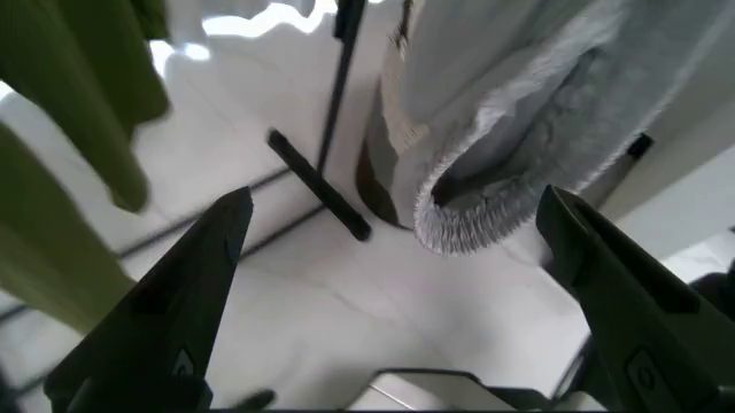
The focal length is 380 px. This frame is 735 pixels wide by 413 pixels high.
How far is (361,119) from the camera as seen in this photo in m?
1.181

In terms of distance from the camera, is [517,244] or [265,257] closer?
[265,257]

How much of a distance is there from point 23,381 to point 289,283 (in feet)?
1.573

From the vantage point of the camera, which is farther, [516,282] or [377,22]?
[377,22]

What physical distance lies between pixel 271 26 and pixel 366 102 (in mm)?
464

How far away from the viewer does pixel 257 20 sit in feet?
4.269

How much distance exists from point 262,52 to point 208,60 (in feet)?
0.590

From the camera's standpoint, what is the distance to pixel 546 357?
2.927 feet

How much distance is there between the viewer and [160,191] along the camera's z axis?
879mm

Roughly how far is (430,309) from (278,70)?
2.883ft

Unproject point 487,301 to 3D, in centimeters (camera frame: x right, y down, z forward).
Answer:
(30.6, 23.6, 94.1)

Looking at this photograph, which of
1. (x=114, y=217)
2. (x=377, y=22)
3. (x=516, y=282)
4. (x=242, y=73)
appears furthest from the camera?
(x=377, y=22)

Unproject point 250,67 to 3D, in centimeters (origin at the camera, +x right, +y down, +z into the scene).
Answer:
(-36.6, -44.8, 118.9)

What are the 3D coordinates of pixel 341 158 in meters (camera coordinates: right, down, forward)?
(-0.069, -0.139, 1.078)

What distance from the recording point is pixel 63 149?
874mm

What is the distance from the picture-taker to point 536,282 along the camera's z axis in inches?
39.68

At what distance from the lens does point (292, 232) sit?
0.915 metres

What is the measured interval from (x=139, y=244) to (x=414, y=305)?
0.626 m

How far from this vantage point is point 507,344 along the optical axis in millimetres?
889

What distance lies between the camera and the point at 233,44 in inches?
48.36

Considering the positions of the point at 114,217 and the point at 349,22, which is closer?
the point at 349,22

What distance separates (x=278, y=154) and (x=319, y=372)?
1.865 ft

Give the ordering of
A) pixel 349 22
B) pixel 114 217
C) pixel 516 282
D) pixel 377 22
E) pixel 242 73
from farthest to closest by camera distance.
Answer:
pixel 377 22, pixel 242 73, pixel 516 282, pixel 114 217, pixel 349 22
